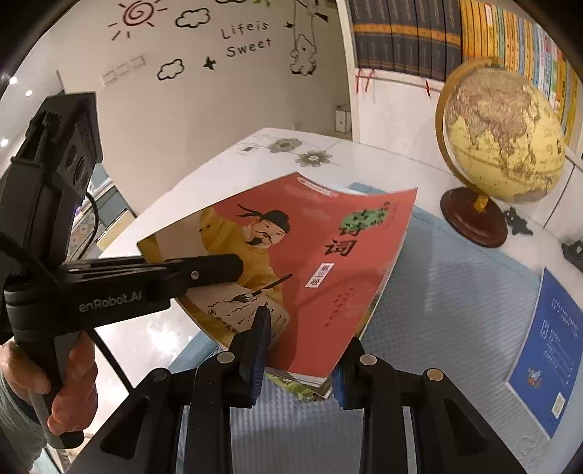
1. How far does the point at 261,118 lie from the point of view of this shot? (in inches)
~57.2 inches
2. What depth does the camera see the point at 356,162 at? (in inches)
~16.5 inches
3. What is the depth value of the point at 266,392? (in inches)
~7.5 inches
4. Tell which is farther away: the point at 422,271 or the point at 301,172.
the point at 301,172
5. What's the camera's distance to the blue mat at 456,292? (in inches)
~8.4 inches
